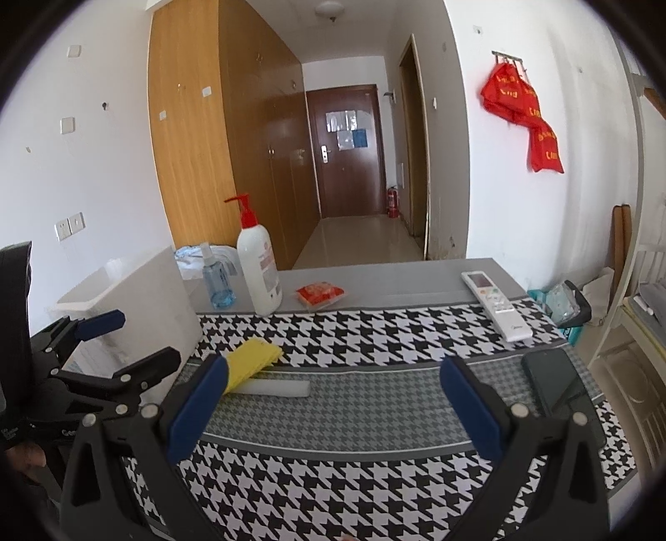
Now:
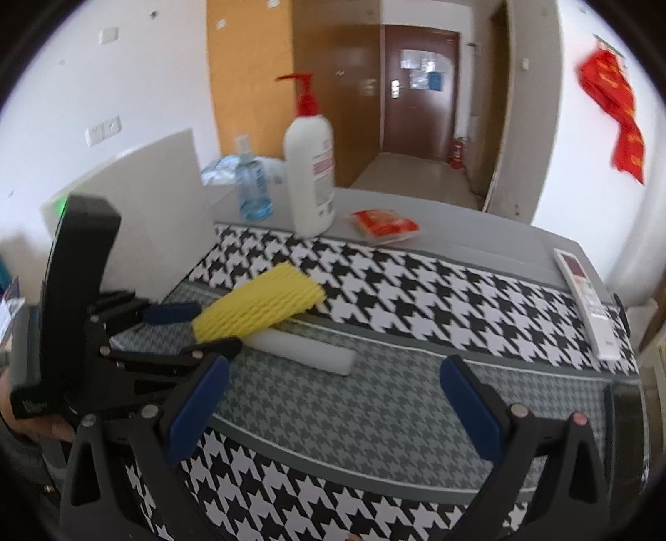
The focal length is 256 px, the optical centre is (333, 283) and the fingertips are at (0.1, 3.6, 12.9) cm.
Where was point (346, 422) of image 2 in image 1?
[312, 423]
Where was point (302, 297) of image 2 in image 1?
[268, 355]
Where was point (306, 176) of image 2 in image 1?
[256, 271]
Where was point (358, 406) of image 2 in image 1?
[318, 412]
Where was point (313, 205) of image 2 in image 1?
[265, 292]
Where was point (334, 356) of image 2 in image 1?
[297, 386]
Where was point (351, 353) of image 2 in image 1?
[308, 382]
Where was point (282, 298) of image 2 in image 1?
[255, 359]
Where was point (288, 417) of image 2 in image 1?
[274, 428]
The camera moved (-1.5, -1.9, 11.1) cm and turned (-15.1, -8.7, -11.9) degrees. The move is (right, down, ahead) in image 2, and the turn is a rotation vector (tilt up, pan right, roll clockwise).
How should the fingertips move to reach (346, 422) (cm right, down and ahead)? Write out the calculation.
Same point in image 1: (312, 423)
Lens distortion: noticeable, but triangulation still works here
Without the rotation = (312, 423) rotated by (15.1, 8.7, 11.9) degrees = (332, 342)
Disparity in y = 342 - 422 = -80 px
Pixels from centre = 342 - 283 = 59 px
Depth = (focal length × move down - pixels from centre × move ahead) / disparity = (256 × (-1.9) - 59 × 11.1) / (-80) = (-486.4 - 654.9) / (-80) = -1141.3 / (-80) = 14.3 cm
Right of the camera ≈ 0.8 cm
Down from the camera ≈ 8.8 cm
From the fingertips = (right, down, depth) - fingertips = (0.8, 8.8, 14.3) - (0.1, 3.6, 12.9) = (0.7, 5.2, 1.4) cm
Between the fingers? no
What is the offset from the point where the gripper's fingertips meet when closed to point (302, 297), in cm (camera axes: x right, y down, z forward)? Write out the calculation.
Same point in image 1: (268, 355)
Lens distortion: too large to triangulate
Depth ≈ 20.5 cm
Right of the camera = (x - centre x) × depth / focal length = (302 - 333) × 20.5 / 256 = -2.5 cm
Down from the camera = (y - centre y) × depth / focal length = (297 - 283) × 20.5 / 256 = 1.1 cm
From the fingertips = (right, down, depth) - fingertips = (-2.5, 1.1, 20.5) - (0.1, 3.6, 12.9) = (-2.6, -2.5, 7.6) cm
Between the fingers? no
